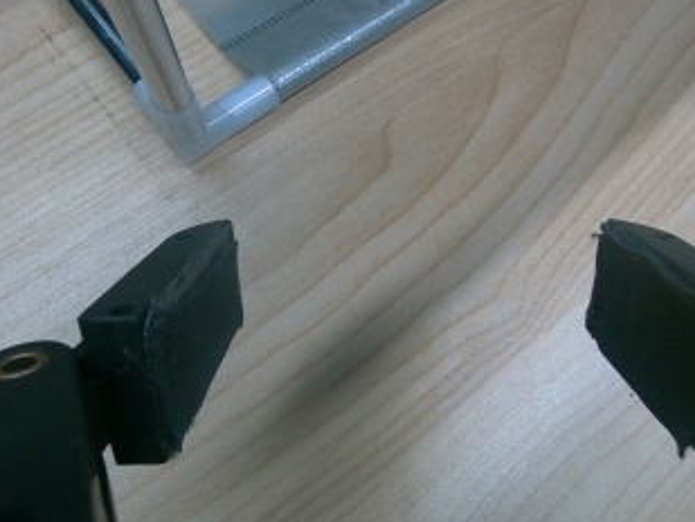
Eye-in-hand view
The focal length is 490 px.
is point <304, 430> further away than 0.3 m from cam
Write 1 for yes and 0 for no.
=> 0
When you look at this photo, can you tell me which of the two, point <363, 496> or point <174, 316>, is positioned farther away from the camera that took it? Tell me briefly.
=> In this photo, of point <363, 496> and point <174, 316>, the more distant one is point <363, 496>.
How much distance lies between point <502, 502> and point <174, 316>, point to point? Tell me briefly.
=> A straight line from point <502, 502> to point <174, 316> would be 0.110 m long.
Range to point <210, 113>? Tell me briefly.
=> The camera sees point <210, 113> at a depth of 0.149 m.
Under 0.06 m from the camera, point <385, 401>? Write 1 for yes and 0 for no.
=> 0
